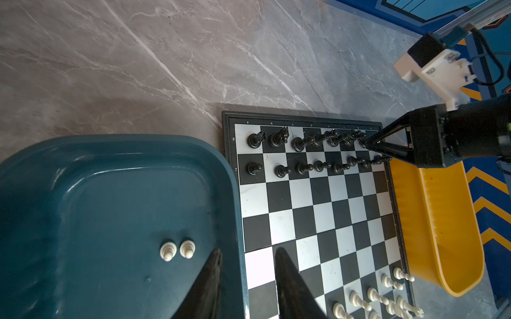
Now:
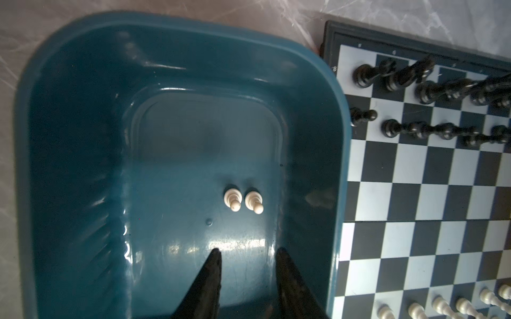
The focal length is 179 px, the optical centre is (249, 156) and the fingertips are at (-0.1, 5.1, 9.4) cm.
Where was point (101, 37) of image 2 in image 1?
[36, 155]
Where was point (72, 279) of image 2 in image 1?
out of view
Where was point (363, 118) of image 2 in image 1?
[256, 169]
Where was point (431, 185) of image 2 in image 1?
[320, 205]
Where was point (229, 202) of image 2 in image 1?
[163, 254]
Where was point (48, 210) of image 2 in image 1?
out of view
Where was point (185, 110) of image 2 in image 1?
[118, 186]
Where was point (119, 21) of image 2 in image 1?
[47, 147]
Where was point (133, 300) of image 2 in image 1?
out of view
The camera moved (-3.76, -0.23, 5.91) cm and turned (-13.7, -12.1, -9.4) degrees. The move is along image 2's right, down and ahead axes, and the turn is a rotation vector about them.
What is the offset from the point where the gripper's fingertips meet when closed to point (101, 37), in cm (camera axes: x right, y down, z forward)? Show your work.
Same point in image 1: (36, 155)
Lens distortion: small, but non-square pixels can throw off triangulation
Depth ≈ 8.3 cm
Right of the camera ≈ -6.9 cm
Down from the camera ≈ -5.2 cm
From the fingertips = (right, down, depth) − fingertips = (-6.9, -5.2, 8.3) − (-0.1, 5.1, 9.4) = (-6.8, -10.3, -1.1) cm
Between the fingers? no
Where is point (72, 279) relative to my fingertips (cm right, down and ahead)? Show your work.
Same point in image 1: out of view, so can't triangulate
Depth ≈ 10.4 cm
Right of the camera ≈ -10.3 cm
Down from the camera ≈ 6.7 cm
From the fingertips = (right, down, depth) − fingertips = (-10.3, 6.7, 10.4) − (-0.1, 5.1, 9.4) = (-10.2, 1.6, 1.0) cm
Between the fingers? no
